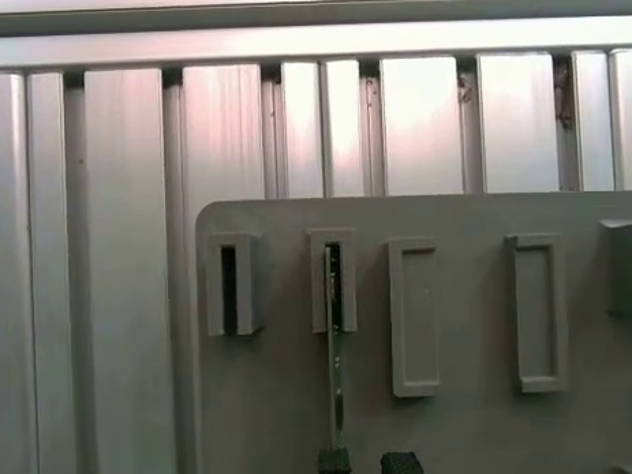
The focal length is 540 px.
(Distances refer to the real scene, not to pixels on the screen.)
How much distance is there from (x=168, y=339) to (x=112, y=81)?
4.18 inches

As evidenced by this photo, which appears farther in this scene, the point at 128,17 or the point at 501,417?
the point at 128,17

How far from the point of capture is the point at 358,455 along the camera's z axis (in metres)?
0.20

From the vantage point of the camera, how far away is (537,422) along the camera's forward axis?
7.96 inches

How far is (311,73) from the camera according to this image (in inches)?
8.73

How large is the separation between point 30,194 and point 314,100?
120mm

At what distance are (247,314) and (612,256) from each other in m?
0.14

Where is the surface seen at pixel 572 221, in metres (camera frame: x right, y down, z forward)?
(0.100, -0.006, 0.208)

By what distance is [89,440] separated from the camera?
21.2 cm

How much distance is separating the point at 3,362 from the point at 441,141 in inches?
7.69

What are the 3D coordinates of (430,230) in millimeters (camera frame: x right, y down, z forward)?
(44, -2, 207)

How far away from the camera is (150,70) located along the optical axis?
0.22 meters

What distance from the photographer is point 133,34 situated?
0.22m

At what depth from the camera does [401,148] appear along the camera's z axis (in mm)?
218

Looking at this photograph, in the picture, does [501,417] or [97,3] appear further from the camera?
[97,3]

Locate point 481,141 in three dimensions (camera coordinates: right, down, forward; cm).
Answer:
(6.7, -3.8, 21.9)

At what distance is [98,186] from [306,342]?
104 millimetres

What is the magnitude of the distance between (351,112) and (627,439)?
16.8cm

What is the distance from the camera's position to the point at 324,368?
0.20 metres

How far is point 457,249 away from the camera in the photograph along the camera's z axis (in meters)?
0.21
